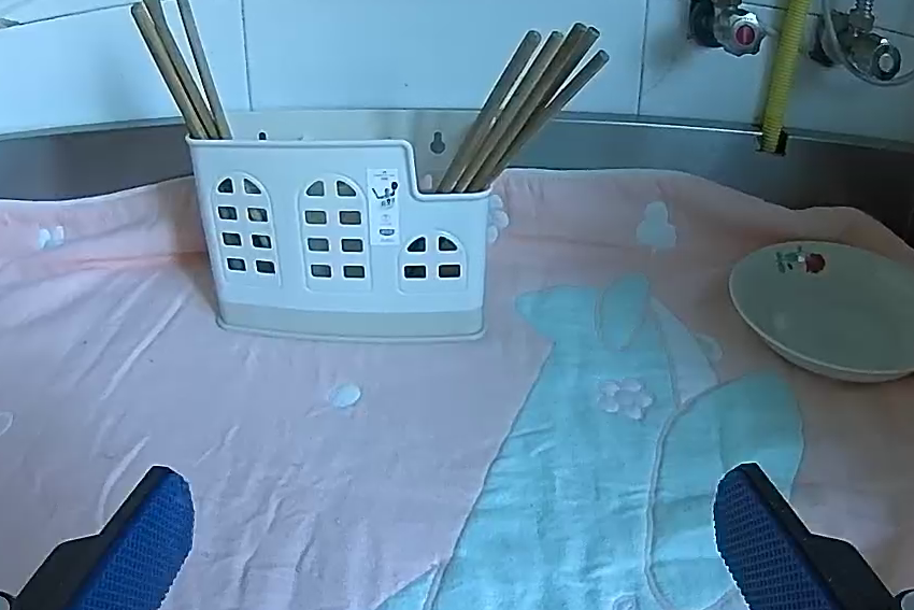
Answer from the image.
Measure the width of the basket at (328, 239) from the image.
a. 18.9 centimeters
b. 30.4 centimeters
a
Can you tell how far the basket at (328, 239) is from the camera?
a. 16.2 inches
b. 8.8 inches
a
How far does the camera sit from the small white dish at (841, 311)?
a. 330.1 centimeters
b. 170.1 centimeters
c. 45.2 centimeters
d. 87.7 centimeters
c
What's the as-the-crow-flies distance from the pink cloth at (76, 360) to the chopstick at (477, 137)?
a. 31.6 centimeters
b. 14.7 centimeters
a
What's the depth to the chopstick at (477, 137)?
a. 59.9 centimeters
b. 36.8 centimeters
b
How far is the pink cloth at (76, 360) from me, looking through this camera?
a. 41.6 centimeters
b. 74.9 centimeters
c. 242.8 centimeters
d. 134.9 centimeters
a
